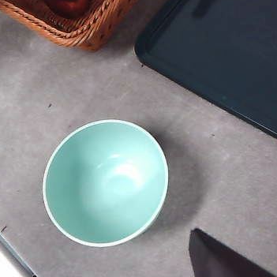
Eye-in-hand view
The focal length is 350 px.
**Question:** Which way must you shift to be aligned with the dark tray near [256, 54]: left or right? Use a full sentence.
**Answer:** Relative to the end effector, the dark tray near [256, 54] falls on the right.

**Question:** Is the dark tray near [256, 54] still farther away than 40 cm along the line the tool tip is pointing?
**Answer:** no

